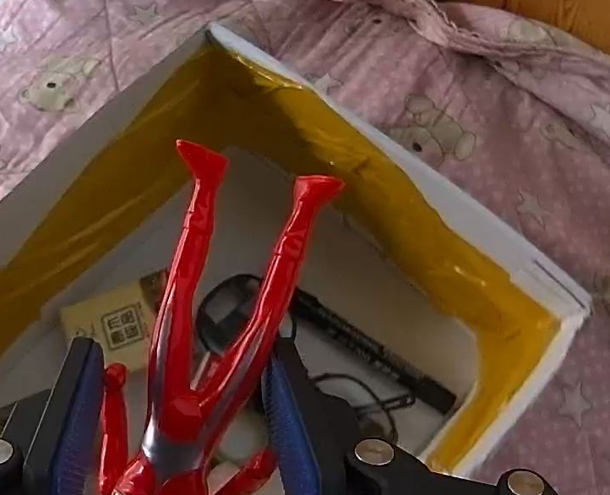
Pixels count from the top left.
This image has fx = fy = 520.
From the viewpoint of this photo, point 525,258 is 20.2 cm away.
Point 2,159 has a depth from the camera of 36.0 cm.
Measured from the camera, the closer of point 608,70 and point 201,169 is point 201,169.
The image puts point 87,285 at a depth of 30.4 cm.
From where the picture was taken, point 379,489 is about 7.6 cm away.
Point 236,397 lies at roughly 11.5 cm from the camera.
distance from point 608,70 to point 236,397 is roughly 33.6 cm
